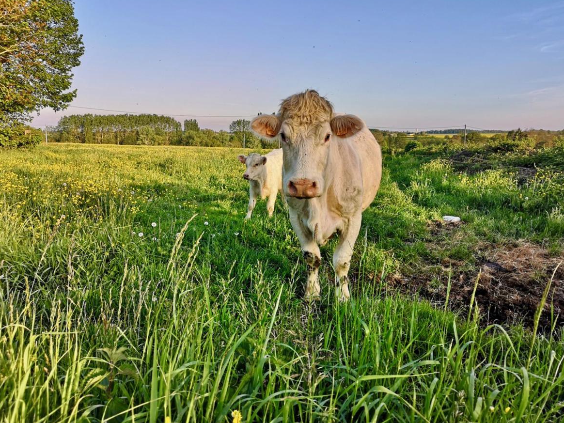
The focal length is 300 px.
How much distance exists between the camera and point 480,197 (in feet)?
23.1

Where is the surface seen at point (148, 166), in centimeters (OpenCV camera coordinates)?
(-636, -213, 1432)

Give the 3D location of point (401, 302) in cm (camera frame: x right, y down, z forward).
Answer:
(108, 81, 268)

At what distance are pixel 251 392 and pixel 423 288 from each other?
9.16ft

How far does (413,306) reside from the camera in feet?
6.83

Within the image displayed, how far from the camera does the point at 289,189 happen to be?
9.30 feet

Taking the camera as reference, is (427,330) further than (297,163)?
No

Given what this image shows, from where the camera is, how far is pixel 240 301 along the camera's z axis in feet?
8.43

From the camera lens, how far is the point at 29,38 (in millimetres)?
9677

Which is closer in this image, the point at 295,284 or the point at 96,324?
the point at 96,324

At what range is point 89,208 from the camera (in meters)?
5.05

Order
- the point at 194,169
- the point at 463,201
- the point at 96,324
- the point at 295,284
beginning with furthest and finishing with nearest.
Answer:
the point at 194,169
the point at 463,201
the point at 295,284
the point at 96,324

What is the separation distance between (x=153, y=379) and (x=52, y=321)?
91 centimetres

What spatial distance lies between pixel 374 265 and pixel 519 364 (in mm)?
2100

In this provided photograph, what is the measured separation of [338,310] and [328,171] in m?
1.55

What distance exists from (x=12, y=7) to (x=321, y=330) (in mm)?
9408

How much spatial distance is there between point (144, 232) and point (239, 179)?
7.03 m

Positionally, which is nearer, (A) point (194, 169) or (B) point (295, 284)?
(B) point (295, 284)

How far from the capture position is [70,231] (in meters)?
4.11

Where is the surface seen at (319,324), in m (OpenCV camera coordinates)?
(0.32, 0.96, 2.55)

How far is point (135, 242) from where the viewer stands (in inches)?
146

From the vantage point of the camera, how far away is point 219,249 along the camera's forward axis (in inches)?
171

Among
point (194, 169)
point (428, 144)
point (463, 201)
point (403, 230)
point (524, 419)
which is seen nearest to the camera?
point (524, 419)
